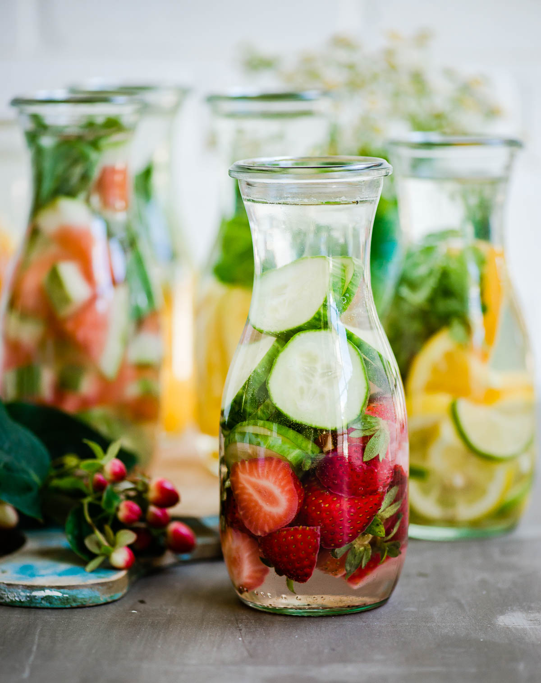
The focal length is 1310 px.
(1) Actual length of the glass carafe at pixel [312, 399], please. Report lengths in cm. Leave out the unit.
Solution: 18.5
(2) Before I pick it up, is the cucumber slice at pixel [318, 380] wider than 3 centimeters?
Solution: Yes
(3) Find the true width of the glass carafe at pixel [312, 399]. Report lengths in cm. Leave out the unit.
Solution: 7.4
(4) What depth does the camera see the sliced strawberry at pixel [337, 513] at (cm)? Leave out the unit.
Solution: 52.4
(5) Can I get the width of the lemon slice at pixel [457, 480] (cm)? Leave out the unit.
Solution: 4.7
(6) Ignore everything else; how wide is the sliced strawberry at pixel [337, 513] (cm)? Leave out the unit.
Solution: 2.9
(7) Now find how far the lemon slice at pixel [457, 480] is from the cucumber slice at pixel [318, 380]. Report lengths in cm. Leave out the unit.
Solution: 13.9
